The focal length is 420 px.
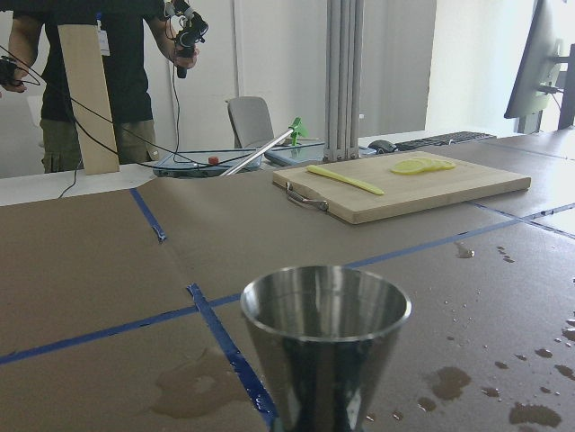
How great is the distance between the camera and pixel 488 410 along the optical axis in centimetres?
23.5

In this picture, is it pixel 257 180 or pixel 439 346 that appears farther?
pixel 257 180

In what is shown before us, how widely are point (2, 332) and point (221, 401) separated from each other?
192 millimetres

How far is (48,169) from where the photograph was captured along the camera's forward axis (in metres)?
1.517

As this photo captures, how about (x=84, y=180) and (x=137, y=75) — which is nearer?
(x=84, y=180)

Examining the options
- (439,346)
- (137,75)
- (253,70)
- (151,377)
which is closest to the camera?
(151,377)

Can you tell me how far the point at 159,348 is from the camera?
0.293 m

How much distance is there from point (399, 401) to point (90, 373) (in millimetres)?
195

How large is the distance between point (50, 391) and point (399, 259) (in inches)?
12.23

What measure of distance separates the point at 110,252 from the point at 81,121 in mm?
838

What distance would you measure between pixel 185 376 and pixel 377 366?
0.150 meters

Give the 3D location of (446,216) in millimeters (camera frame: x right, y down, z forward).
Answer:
(199, -2, 526)

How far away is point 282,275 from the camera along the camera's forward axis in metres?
0.201

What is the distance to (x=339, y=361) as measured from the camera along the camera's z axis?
0.154 meters

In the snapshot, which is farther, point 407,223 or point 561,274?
point 407,223

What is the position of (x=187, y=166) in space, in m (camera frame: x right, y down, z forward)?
(-0.275, -0.143, 1.143)

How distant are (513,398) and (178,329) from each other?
0.227m

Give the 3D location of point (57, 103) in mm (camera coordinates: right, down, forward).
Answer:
(-785, -393, 1423)

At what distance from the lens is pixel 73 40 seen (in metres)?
1.080

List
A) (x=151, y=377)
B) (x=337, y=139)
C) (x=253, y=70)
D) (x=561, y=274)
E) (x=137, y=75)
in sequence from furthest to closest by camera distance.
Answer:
1. (x=253, y=70)
2. (x=137, y=75)
3. (x=337, y=139)
4. (x=561, y=274)
5. (x=151, y=377)

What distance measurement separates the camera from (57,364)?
279 mm

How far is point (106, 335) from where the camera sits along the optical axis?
309 mm

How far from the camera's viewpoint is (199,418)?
0.234m
